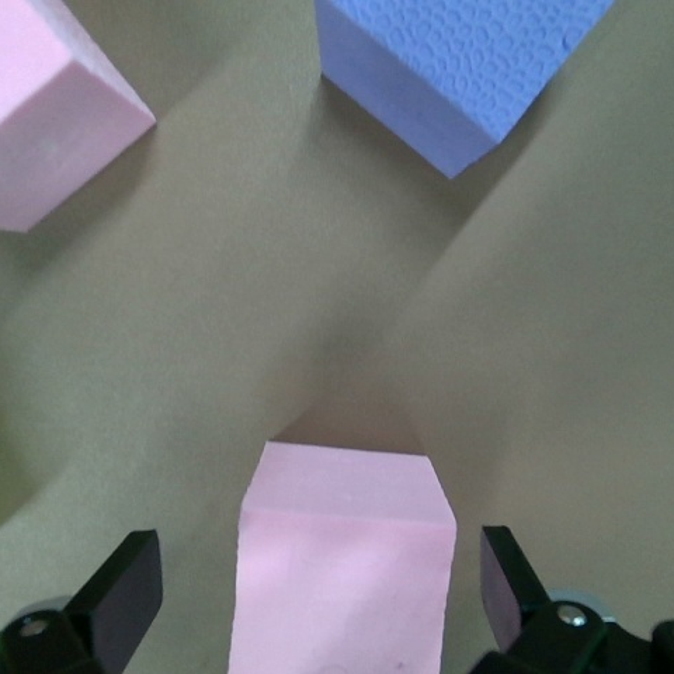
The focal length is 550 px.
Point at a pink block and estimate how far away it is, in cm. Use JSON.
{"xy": [348, 530], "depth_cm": 14.4}
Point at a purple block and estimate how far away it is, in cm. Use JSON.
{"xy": [448, 73], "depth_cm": 13.6}
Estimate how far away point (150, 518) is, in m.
0.207
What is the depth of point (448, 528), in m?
0.146
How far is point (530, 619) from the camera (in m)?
0.106
